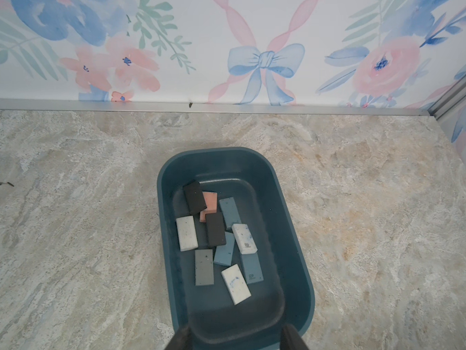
Input: I need the approach-axis distance from the fingertips to the storage box seen at (x=297, y=271).
Output: around 16.5 cm
Input: How big is the sideways gap from the hand to the storage box seen at (x=297, y=271), and which way?
Output: 7.6 cm right
